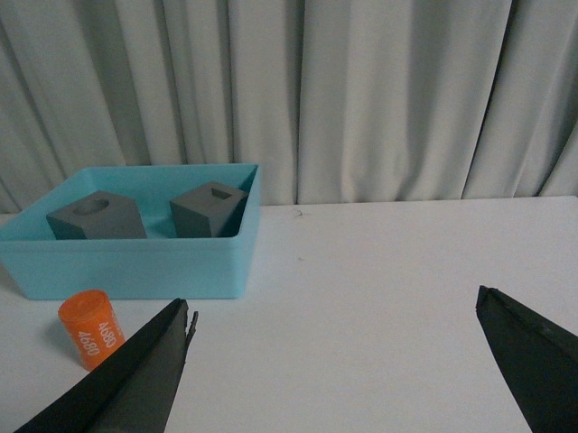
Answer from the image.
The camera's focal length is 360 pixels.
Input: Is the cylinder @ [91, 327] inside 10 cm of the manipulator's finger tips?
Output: No.
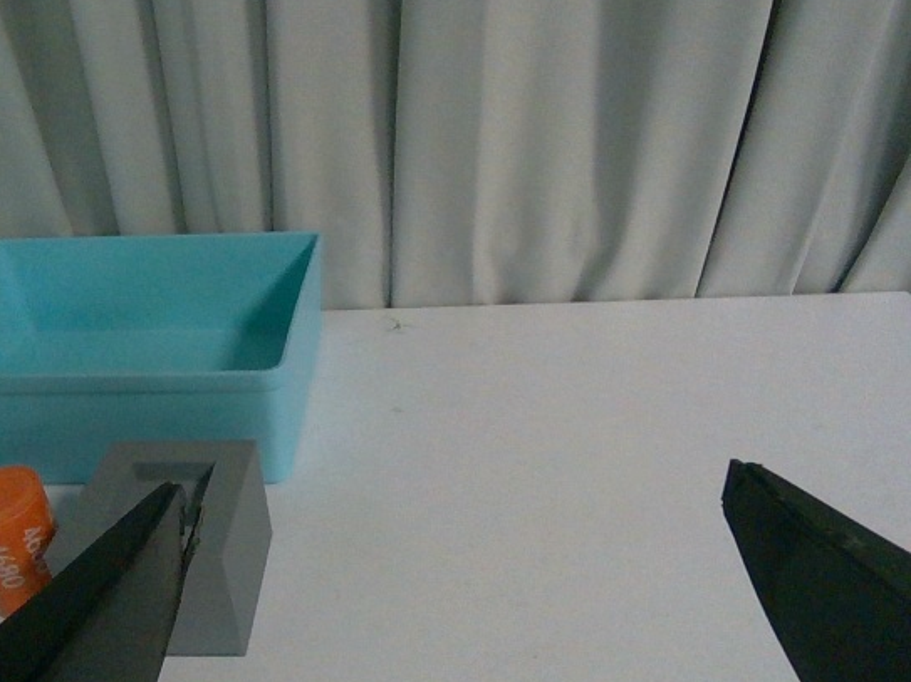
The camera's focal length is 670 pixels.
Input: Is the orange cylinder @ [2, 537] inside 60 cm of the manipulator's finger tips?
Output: Yes.
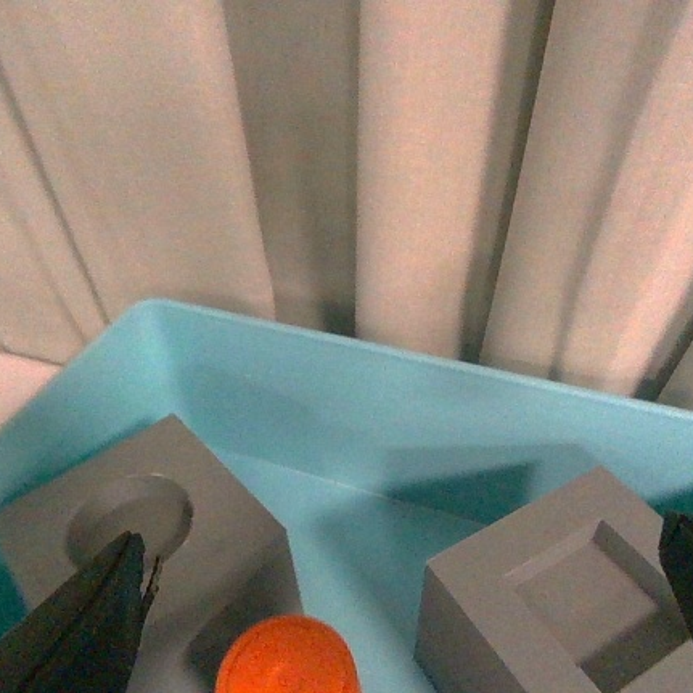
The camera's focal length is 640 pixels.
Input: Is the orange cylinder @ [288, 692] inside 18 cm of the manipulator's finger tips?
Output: Yes.
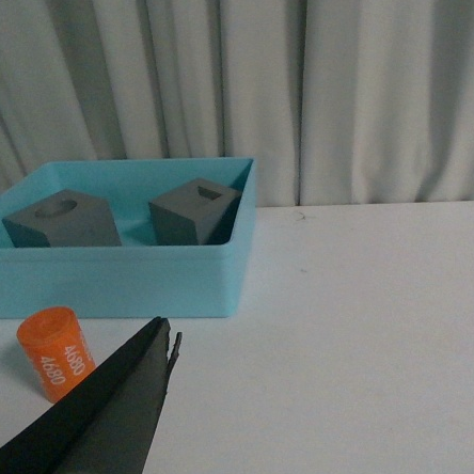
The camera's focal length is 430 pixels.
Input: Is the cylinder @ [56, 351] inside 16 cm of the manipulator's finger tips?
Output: No.
